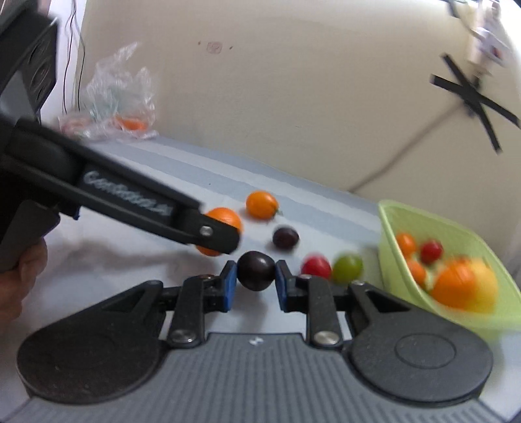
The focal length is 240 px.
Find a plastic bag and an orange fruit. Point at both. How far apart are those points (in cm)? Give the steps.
Plastic bag: at (118, 107), depth: about 44.5 cm
Orange fruit: at (261, 204), depth: about 25.7 cm
Offset in the image plane: about 39.1 cm
Depth offset = 44.5 - 25.7 = 18.8 cm
Distance = sqrt(offset in the image plane^2 + depth offset^2) = sqrt(39.1^2 + 18.8^2) = 43.4 cm
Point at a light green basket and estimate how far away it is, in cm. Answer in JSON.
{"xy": [399, 218], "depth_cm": 23.5}
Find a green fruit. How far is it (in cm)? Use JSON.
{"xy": [348, 267], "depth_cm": 17.5}
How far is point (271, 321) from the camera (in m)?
0.16
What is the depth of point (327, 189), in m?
0.40
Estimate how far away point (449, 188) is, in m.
0.34
